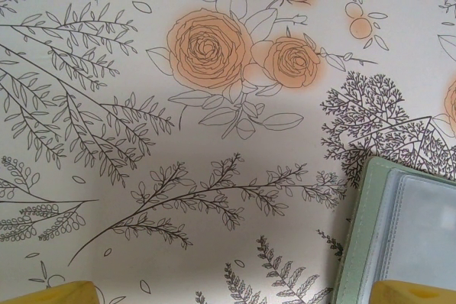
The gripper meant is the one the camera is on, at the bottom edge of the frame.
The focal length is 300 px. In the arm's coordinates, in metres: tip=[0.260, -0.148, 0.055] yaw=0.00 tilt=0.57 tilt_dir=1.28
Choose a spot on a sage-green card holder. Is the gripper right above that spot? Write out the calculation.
Sage-green card holder: at (415, 232)
Going straight down, the gripper lands at: (227, 267)
Gap right in the picture ≈ 0.088 m
Gap up in the picture ≈ 0.014 m
Picture right, in the arm's axes = (cos(yaw), sin(yaw)) = (cos(0.00), sin(0.00)) = (1.000, 0.000)
Picture up, in the arm's axes = (-sin(yaw), cos(yaw)) = (0.000, 1.000)
Move = gap right * picture right + gap up * picture up = 0.088 * (1.000, 0.000) + 0.014 * (0.000, 1.000) = (0.088, 0.014) m
New position = tip + move = (0.260, -0.148) + (0.088, 0.014) = (0.348, -0.134) m
Distance to move = sqrt(0.088^2 + 0.014^2) = 0.089 m
Lined up (within 0.02 m)? 0.089 >= 0.02, so no
